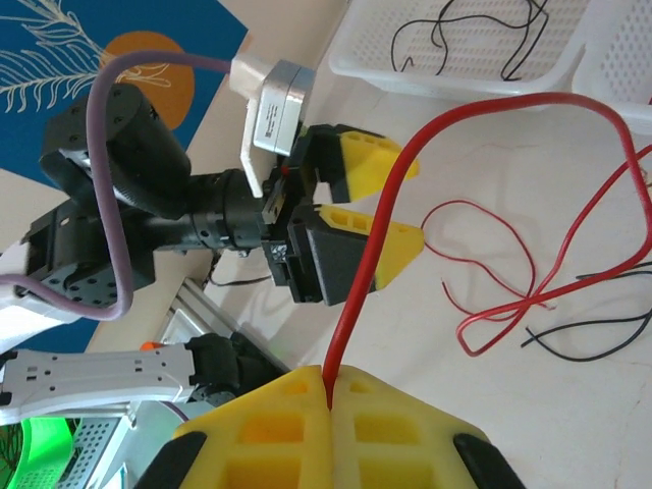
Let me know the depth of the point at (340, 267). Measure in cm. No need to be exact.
23 cm
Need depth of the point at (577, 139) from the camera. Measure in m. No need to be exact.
0.46 m
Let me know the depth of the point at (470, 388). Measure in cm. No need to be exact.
45 cm
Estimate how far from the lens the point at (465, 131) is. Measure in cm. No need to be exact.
56 cm
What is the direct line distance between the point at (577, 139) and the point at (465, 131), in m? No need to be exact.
0.14 m
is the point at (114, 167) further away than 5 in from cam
yes
